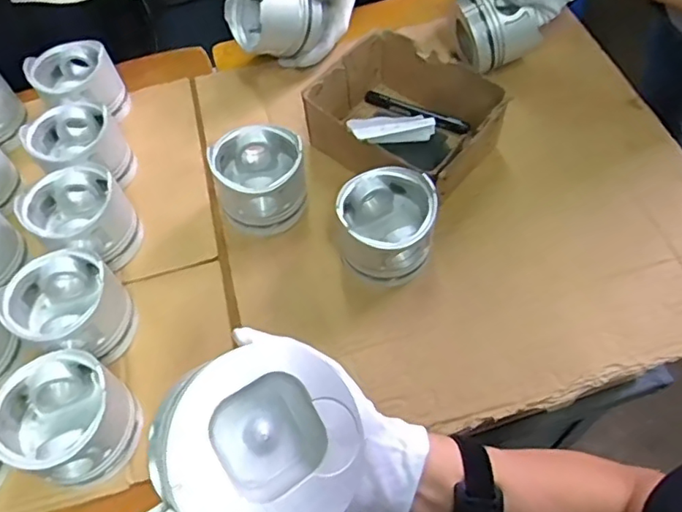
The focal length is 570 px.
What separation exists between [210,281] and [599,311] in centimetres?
42.7

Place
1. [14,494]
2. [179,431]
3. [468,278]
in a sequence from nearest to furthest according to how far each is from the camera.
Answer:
[179,431], [14,494], [468,278]

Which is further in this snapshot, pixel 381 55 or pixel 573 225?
pixel 381 55

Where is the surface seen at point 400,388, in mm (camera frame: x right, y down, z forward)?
(60, 133, 578)

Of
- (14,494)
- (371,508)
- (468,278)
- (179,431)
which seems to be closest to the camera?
(179,431)

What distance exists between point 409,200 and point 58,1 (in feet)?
2.05

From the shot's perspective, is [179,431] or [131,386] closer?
[179,431]

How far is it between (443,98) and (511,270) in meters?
0.24

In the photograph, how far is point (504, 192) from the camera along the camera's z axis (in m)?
0.69

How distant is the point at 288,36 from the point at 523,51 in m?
0.30

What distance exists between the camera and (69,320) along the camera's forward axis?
0.55 metres

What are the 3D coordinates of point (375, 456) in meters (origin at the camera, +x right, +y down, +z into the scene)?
(0.021, 0.122, 0.354)

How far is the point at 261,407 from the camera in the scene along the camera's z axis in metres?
0.31

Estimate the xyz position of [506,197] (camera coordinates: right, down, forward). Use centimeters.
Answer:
(19.9, -7.1, 68.6)

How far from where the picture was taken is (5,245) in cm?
63.7

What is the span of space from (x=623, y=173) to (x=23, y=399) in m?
0.68

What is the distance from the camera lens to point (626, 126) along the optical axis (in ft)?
2.29

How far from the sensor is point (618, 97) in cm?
73.0

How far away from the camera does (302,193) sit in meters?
0.67

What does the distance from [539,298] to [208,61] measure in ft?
1.90

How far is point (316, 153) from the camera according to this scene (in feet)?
2.38

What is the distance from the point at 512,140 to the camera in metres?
0.70
